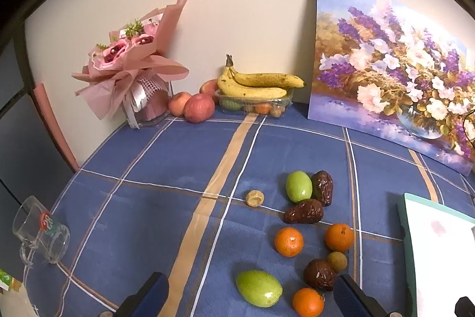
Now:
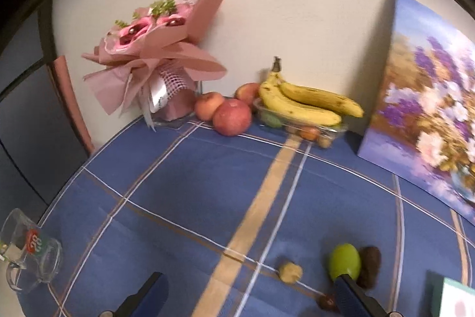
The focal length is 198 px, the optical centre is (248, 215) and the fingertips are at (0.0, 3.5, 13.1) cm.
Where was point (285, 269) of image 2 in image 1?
[249, 195]
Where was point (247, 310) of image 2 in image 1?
[224, 231]
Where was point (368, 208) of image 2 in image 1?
[319, 151]
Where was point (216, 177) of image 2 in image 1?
[191, 151]
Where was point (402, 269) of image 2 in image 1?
[360, 192]
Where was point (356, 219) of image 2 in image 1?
[307, 160]
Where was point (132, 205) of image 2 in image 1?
[127, 182]
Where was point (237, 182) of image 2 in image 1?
[208, 150]
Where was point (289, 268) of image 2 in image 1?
[252, 193]
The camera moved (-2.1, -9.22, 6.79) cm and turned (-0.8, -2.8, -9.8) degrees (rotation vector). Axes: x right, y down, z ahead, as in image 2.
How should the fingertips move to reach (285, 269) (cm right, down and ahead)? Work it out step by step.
In image 1: (249, 195)
Lens distortion: small
Corrected for the turn = (249, 195) rotated by (0.8, 2.8, 9.8) degrees = (262, 193)
Shift in y = 193 − 269 = -76 px
Pixels from centre = 193 − 215 = -22 px
Depth = (focal length × move down − pixels from centre × move ahead) / shift = (198 × (-9.22) − (-22) × 6.79) / (-76) = (-1825.56 − (-149.38)) / (-76) = -1676.18 / (-76) = 22.1 cm
Right of the camera ≈ 4.2 cm
Down from the camera ≈ 6.2 cm
From the fingertips = (right, down, depth) − fingertips = (4.2, 6.2, 22.1) − (0.0, 3.5, 13.1) = (4.2, 2.7, 9.0) cm
Between the fingers? no
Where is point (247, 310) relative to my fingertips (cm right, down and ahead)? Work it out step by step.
In image 1: (224, 231)
Lens distortion: too large to triangulate
Depth ≈ 20.4 cm
Right of the camera ≈ -0.2 cm
Down from the camera ≈ 10.6 cm
From the fingertips = (right, down, depth) − fingertips = (-0.2, 10.6, 20.4) − (0.0, 3.5, 13.1) = (-0.2, 7.1, 7.3) cm
Between the fingers? no
